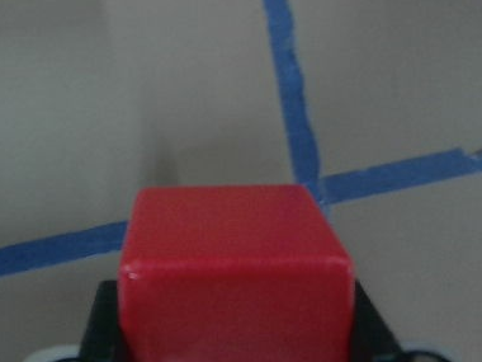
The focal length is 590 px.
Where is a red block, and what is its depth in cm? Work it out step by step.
Pixel: (237, 285)
Edges: (119, 294), (353, 294)
Apparent size = 353 - 119 = 234 px
True size ≈ 5.1 cm
Distance = focal length × true size / apparent size = 590 × 5.1 / 234 = 12.9 cm
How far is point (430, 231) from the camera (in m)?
0.20
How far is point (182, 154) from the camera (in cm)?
20.1
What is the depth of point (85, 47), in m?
0.20
